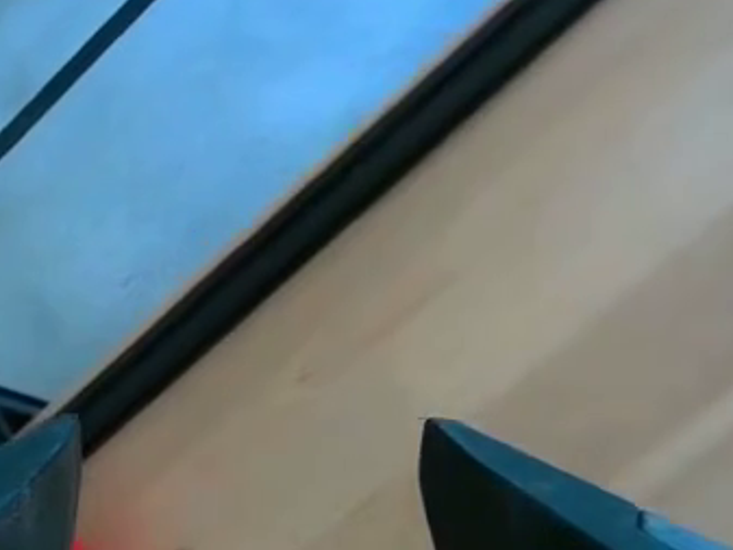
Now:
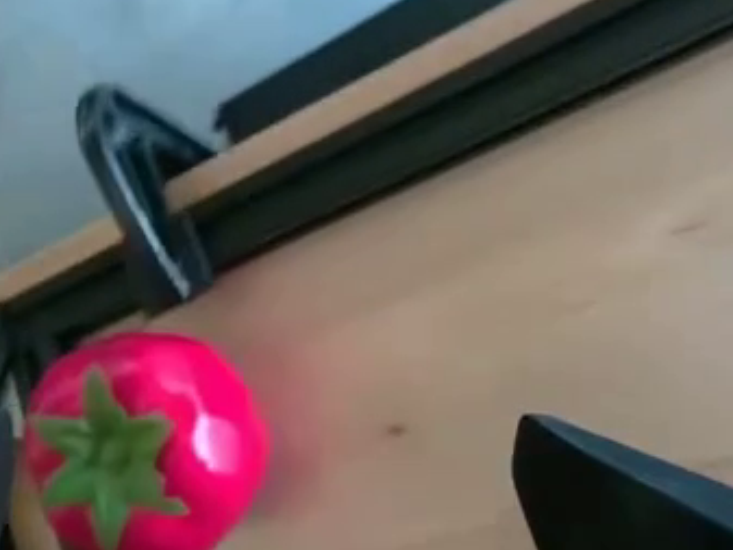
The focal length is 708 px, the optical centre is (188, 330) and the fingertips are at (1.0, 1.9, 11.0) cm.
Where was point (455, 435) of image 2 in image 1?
[222, 546]
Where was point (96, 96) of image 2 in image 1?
out of view
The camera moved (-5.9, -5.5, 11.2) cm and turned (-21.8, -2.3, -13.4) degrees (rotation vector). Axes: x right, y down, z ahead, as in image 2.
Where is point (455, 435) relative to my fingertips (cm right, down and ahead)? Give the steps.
Match in image 1: (222, 546)
Lens distortion: small
With the camera's turn undone = (222, 546) rotated by (21.8, 2.3, 13.4) degrees = (231, 278)
Disparity in x = 231 - 455 = -224 px
Pixels from centre = 231 - 188 = 43 px
Depth = (focal length × move right - pixels from centre × move ahead) / disparity = (708 × (-5.9) - 43 × 11.2) / (-224) = (-4177.2 - 481.6) / (-224) = -4658.8 / (-224) = 20.8 cm
Right of the camera = (x - centre x) × depth / focal length = (455 - 188) × 20.8 / 708 = 7.8 cm
Down from the camera = (y - centre y) × depth / focal length = (435 - 330) × 20.8 / 708 = 3.1 cm
Offset = (right, down, depth) - fingertips = (7.8, 3.1, 20.8) - (1.0, 1.9, 11.0) = (6.8, 1.2, 9.8) cm
Between the fingers? no
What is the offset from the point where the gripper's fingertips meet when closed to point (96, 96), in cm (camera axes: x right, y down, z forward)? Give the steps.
Match in image 1: out of view, so can't triangulate
Estimated depth ≈ 22.1 cm
Right of the camera = (x - centre x) × depth / focal length = (96 - 188) × 22.1 / 708 = -2.9 cm
Down from the camera = (y - centre y) × depth / focal length = (96 - 330) × 22.1 / 708 = -7.3 cm
Offset = (right, down, depth) - fingertips = (-2.9, -7.3, 22.1) - (1.0, 1.9, 11.0) = (-3.9, -9.2, 11.1) cm
Between the fingers? no
